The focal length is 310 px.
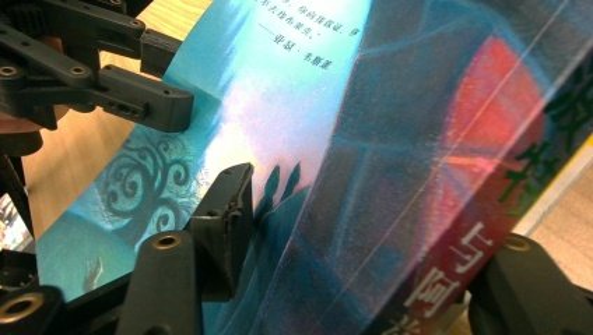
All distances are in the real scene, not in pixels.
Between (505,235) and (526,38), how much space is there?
4.3 centimetres

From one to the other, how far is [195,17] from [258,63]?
0.190 meters

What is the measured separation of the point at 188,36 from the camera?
0.520 ft

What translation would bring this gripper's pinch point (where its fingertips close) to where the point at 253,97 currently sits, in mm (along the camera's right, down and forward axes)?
(-28, -39, 27)

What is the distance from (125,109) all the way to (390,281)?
0.130 metres

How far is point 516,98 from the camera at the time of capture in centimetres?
6.4

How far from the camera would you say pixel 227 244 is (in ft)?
0.234

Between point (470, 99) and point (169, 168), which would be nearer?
point (470, 99)

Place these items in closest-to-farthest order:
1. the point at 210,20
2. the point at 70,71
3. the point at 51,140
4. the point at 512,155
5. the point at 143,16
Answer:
the point at 512,155 < the point at 70,71 < the point at 210,20 < the point at 51,140 < the point at 143,16

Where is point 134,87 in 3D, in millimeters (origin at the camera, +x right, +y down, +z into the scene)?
(-70, -35, 132)

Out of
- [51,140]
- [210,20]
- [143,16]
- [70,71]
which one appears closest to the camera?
[70,71]

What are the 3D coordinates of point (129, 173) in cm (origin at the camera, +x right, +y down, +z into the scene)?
(-9.4, 0.4, 17.2)

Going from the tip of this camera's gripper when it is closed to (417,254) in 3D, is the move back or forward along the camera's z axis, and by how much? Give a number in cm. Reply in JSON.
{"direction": "back", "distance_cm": 4.4}

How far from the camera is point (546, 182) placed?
0.219 feet

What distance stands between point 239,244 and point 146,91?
91 mm

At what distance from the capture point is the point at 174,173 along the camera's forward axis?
155 millimetres

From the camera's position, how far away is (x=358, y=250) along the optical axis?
8.1 centimetres

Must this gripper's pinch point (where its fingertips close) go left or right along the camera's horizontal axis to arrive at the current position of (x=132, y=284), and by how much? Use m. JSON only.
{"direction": "left", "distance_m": 0.038}

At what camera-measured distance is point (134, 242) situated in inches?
6.19

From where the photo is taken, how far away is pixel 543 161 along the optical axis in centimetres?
6.4

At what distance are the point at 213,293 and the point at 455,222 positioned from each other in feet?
0.187

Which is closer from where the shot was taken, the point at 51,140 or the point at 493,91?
the point at 493,91

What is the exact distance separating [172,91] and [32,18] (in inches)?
3.45

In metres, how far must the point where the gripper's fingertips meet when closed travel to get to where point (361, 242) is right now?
0.036

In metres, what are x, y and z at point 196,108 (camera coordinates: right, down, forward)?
(-0.050, -0.030, 0.153)

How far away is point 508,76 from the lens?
6.6 centimetres

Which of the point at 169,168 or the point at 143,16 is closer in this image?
the point at 169,168
